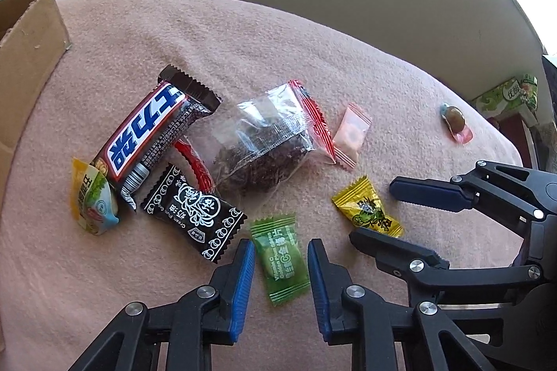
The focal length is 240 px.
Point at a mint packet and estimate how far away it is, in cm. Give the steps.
Location: (275, 239)
Endpoints: (261, 263), (301, 254)
Span in the image = sqrt((301 - 261)^2 + (263 - 254)^2) = 41 px
Actual span: about 2.2 cm
Distance = focal length * actual span / span in the image = 240 * 2.2 / 41 = 12.9 cm
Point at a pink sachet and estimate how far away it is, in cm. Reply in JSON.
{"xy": [349, 138], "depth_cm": 15.0}
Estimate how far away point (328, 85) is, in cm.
16.2
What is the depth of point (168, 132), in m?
0.10
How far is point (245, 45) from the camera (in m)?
0.15
